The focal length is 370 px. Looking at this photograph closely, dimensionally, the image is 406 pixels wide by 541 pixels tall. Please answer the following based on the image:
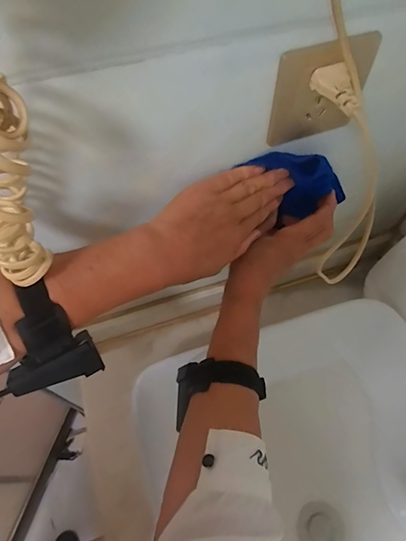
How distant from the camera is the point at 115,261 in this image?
1.005 feet

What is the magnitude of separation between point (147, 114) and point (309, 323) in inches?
13.43

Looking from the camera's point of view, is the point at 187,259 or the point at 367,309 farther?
the point at 367,309

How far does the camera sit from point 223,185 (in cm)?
35.7

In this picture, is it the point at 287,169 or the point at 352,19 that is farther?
the point at 287,169

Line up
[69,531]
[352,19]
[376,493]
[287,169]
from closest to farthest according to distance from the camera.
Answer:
[352,19]
[287,169]
[376,493]
[69,531]

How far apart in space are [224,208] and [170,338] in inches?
12.71

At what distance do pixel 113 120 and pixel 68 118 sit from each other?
0.03m

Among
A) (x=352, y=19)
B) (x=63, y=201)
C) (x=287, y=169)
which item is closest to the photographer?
(x=352, y=19)

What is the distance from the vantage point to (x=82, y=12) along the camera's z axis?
21.3 cm

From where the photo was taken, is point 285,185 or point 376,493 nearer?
point 285,185

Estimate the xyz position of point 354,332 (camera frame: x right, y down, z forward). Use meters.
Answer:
(0.210, 0.086, 0.511)

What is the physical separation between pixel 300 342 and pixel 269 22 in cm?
38.1

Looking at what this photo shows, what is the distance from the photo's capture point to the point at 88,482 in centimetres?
118.3

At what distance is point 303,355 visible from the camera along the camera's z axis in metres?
0.52

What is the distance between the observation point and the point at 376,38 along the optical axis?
0.29 meters

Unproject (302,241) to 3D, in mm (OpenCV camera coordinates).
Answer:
(109, -31, 406)

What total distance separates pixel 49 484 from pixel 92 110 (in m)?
1.27

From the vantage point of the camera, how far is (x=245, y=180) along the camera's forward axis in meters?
0.37

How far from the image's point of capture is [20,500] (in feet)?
3.38

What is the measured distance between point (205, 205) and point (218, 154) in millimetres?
48

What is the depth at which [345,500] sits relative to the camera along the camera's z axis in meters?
0.48

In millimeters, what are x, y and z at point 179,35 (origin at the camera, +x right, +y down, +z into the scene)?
(-16, -156, 245)
